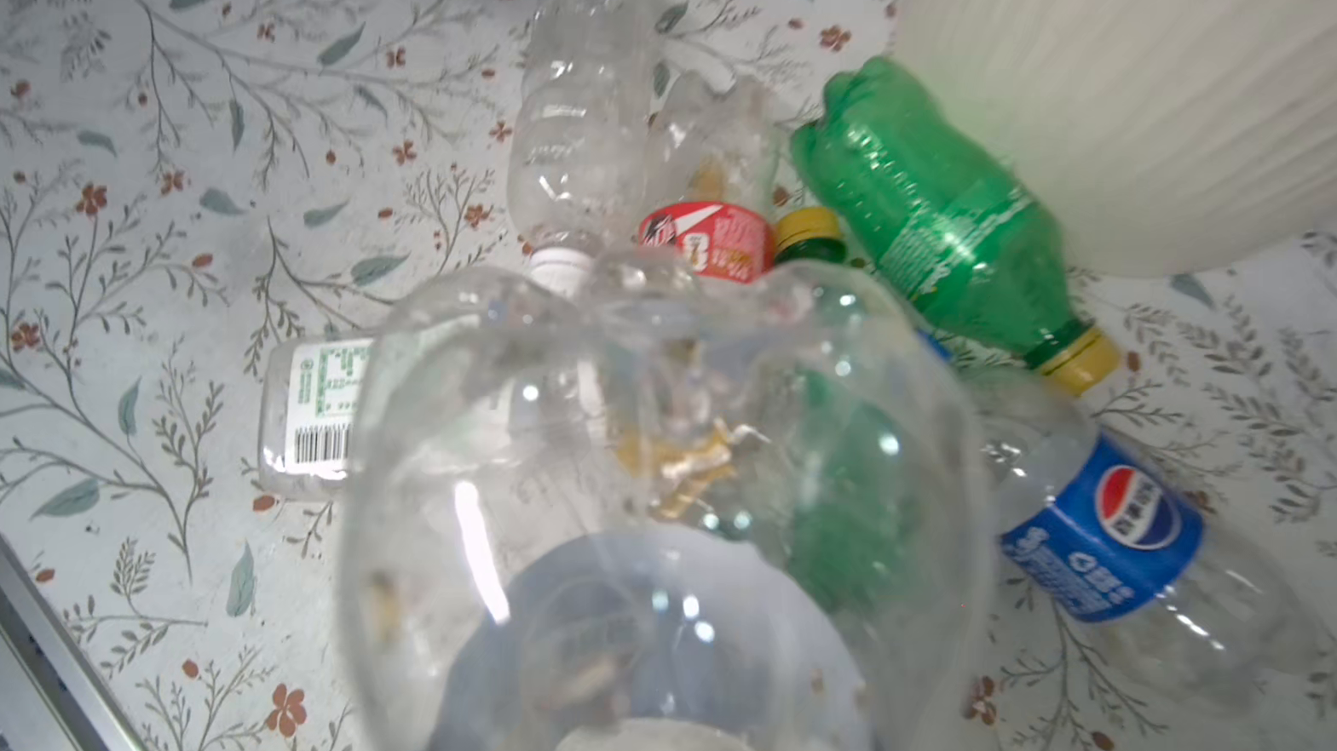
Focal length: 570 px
If the photo were rotated a quarter turn counterclockwise, would the green bottle near (955,231) end up nearer the bottom or top? top
Taking x to grow rightward, would the offset dx = x_centre - x_object for the green bottle near (955,231) be positive or negative? negative
